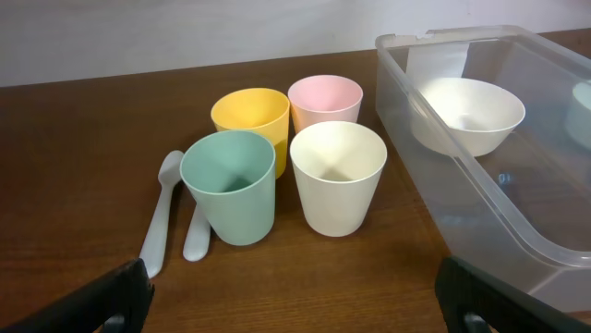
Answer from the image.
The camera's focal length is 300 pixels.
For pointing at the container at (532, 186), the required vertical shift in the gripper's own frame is down.
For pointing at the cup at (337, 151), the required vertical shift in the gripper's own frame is down.
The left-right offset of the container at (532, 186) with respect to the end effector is 24.5 cm to the right.
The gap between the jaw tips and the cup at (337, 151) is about 19.3 cm.
